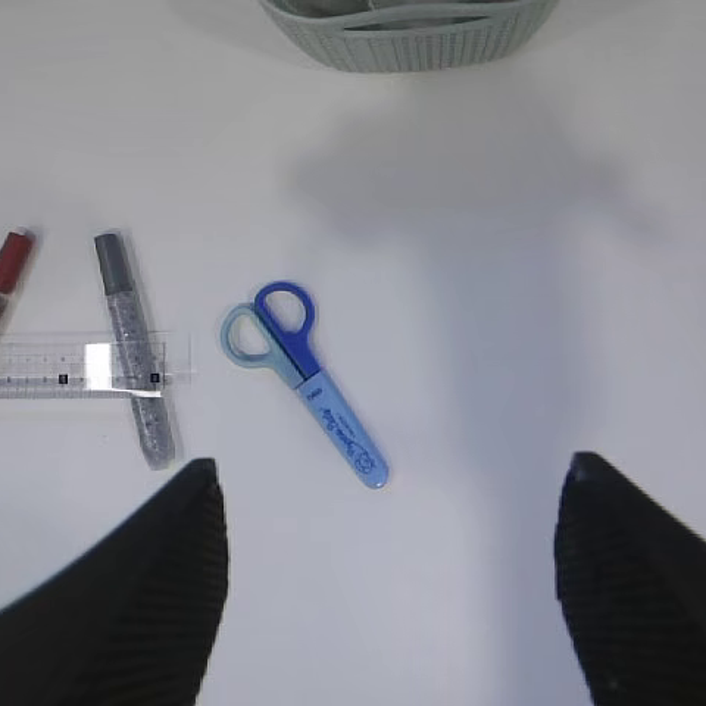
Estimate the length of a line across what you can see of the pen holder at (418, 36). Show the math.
Physical span ≈ 11.8 cm
Opposite edges: (287, 36), (530, 36)
Span in pixels = 530 − 287 = 243 px
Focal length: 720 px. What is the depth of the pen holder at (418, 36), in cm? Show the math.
Distance = focal length × physical span / span in pixels = 720 × 11.8 / 243 = 35.0 cm
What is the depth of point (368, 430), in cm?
38.7
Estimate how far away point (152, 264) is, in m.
0.402
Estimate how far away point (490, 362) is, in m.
0.384
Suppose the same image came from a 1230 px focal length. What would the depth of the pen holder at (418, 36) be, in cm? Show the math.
Distance = focal length × physical span / span in pixels = 1230 × 11.8 / 243 = 59.7 cm
